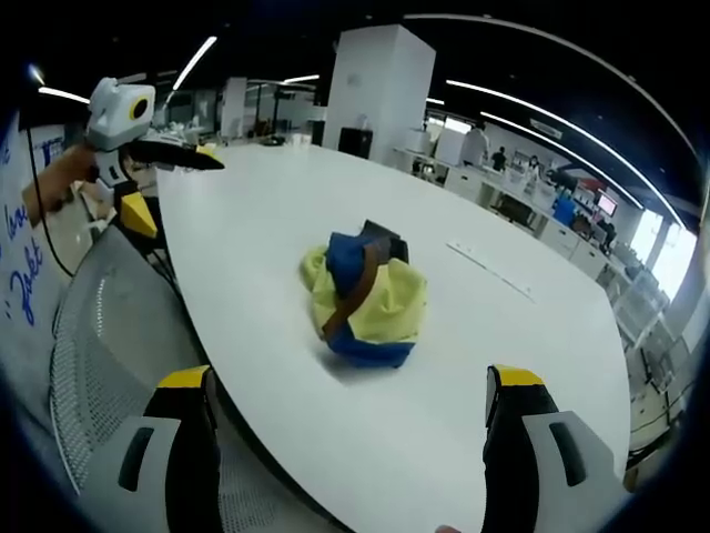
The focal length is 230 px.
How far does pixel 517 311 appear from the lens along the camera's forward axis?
39.8cm

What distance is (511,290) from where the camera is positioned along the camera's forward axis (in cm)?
45.8

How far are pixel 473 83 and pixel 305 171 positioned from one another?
4.92 meters

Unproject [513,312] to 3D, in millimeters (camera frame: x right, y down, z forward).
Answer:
(335, 92, 395)

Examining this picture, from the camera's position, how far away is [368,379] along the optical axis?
0.26m

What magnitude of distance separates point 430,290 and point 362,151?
2.66 meters

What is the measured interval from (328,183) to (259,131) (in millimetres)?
6076

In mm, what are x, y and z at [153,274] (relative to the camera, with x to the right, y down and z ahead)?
(-351, 13, 311)

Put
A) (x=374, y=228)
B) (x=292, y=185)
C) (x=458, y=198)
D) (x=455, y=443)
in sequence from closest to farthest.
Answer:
1. (x=455, y=443)
2. (x=374, y=228)
3. (x=292, y=185)
4. (x=458, y=198)

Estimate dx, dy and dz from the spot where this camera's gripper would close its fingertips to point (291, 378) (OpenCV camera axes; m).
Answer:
(-0.079, 0.071, 0.114)

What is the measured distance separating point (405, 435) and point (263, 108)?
6996 millimetres

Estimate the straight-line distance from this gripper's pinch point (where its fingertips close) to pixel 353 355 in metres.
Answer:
0.14

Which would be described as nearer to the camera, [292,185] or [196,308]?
[196,308]

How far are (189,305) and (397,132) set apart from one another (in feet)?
10.54

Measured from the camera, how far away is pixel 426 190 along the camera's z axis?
99.9 centimetres

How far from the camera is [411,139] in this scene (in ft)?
7.88

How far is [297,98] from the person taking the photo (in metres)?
5.12

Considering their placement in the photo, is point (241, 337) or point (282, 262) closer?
point (241, 337)

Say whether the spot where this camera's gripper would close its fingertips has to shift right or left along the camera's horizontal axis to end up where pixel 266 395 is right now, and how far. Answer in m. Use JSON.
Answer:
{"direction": "left", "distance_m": 0.102}

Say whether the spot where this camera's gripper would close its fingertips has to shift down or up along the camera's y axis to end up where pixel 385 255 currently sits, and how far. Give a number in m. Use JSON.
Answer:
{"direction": "up", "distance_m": 0.072}

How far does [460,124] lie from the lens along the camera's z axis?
3829 mm

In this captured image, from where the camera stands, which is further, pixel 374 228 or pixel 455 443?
pixel 374 228

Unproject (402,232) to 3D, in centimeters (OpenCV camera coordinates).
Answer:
(13.2, -8.9, 58.5)

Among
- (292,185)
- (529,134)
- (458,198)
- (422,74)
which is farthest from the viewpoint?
(529,134)

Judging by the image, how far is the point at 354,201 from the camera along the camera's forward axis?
27.93 inches

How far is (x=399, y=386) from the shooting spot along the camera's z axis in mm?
252

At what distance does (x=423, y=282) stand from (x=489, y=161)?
6219mm
